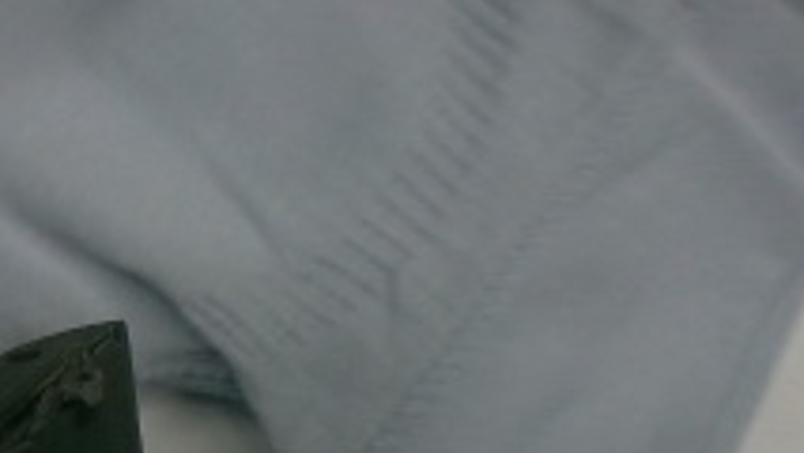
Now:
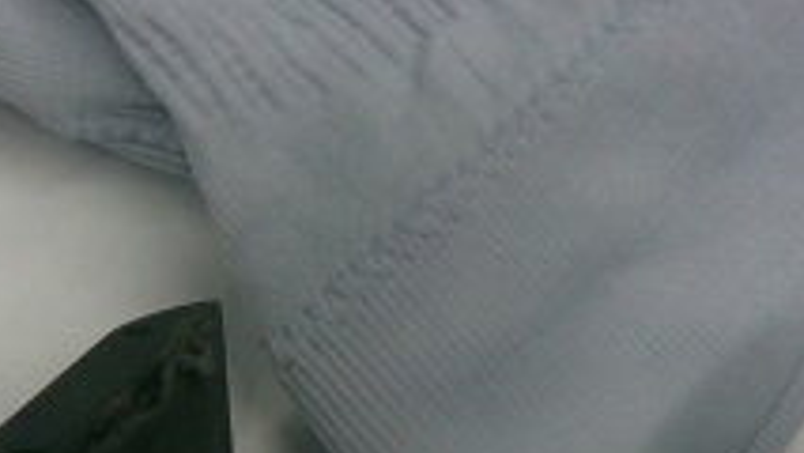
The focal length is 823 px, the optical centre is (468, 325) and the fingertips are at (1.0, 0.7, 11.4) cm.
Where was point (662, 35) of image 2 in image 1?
[558, 246]
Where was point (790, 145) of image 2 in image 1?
[664, 304]
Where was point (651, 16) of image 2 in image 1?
[547, 234]
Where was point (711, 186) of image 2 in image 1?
[612, 345]
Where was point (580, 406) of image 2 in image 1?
out of view
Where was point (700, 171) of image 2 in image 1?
[603, 336]
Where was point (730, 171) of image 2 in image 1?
[624, 332]
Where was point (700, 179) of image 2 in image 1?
[603, 341]
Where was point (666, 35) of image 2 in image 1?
[561, 246]
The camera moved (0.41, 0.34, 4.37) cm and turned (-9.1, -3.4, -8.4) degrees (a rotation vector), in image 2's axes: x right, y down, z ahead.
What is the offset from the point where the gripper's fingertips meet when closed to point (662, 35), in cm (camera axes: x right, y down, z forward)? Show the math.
Same point in image 1: (558, 246)
Lens distortion: small
Without the rotation = (558, 246) rotated by (9.1, 3.4, 8.4) degrees = (632, 128)
Parallax in y = 128 - 35 = 93 px
Pixels from centre = 128 - 325 = -197 px
Depth = (focal length * move down - pixels from centre * move ahead) / parallax = (823 * 0.34 - (-197) * 4.37) / 93 = (279.82 - (-860.89)) / 93 = 1140.71 / 93 = 12.3 cm
Right of the camera = (x - centre x) * depth / focal length = (662 - 468) * 12.3 / 823 = 2.9 cm
Down from the camera = (y - centre y) * depth / focal length = (35 - 325) * 12.3 / 823 = -4.3 cm
Offset = (right, down, depth) - fingertips = (2.9, -4.3, 12.3) - (1.0, 0.7, 11.4) = (1.9, -5.0, 0.9) cm
Between the fingers? no
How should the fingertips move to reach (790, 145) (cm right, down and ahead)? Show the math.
Same point in image 1: (664, 304)
Lens distortion: small
Without the rotation = (664, 304) rotated by (9.1, 3.4, 8.4) degrees = (730, 204)
Parallax in x = 730 - 790 = -60 px
Pixels from centre = 730 - 468 = 262 px
Depth = (focal length * move right - pixels from centre * move ahead) / parallax = (823 * 0.41 - 262 * 4.37) / (-60) = (337.43 - 1144.94) / (-60) = -807.51 / (-60) = 13.5 cm
Right of the camera = (x - centre x) * depth / focal length = (790 - 468) * 13.5 / 823 = 5.3 cm
Down from the camera = (y - centre y) * depth / focal length = (145 - 325) * 13.5 / 823 = -3.0 cm
Offset = (right, down, depth) - fingertips = (5.3, -3.0, 13.5) - (1.0, 0.7, 11.4) = (4.3, -3.7, 2.1) cm
Between the fingers? no
